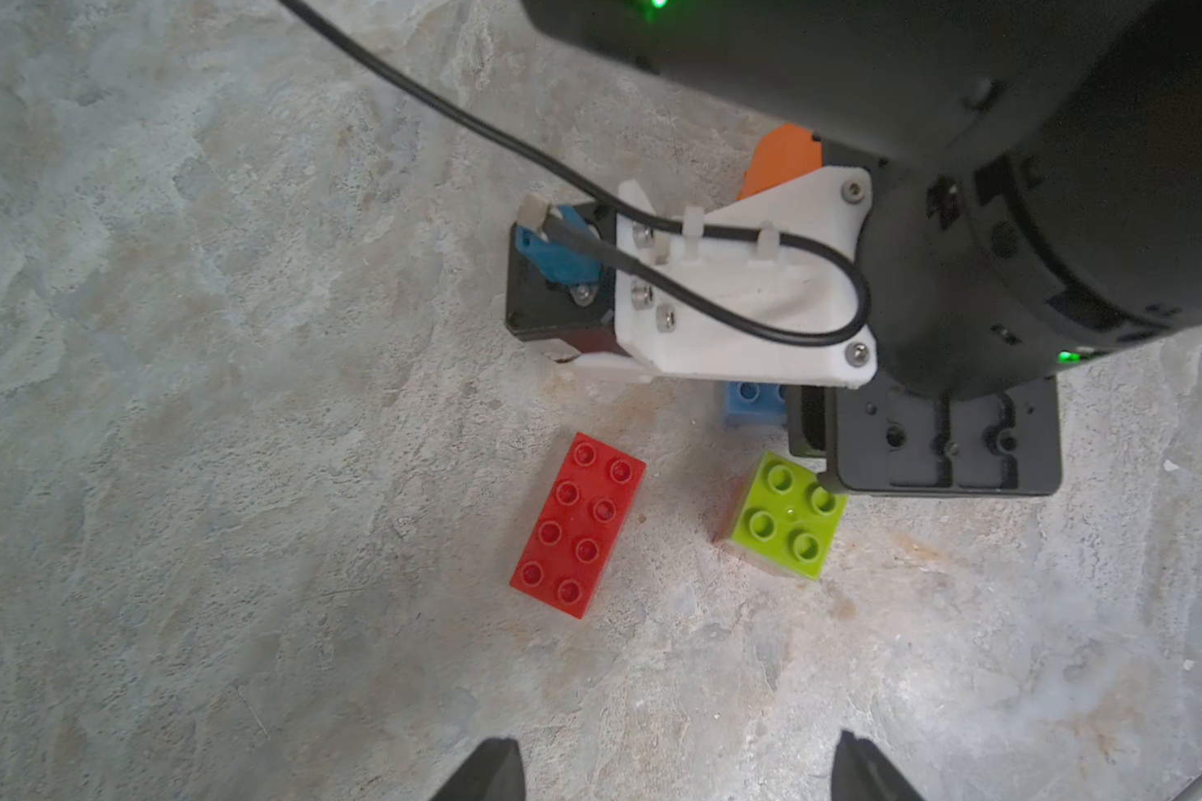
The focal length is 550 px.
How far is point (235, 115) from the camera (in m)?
0.26
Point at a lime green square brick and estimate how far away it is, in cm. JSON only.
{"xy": [781, 526], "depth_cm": 19.9}
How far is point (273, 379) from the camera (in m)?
0.24
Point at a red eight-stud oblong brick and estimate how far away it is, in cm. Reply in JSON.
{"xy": [580, 522], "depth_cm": 21.5}
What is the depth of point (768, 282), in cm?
13.0
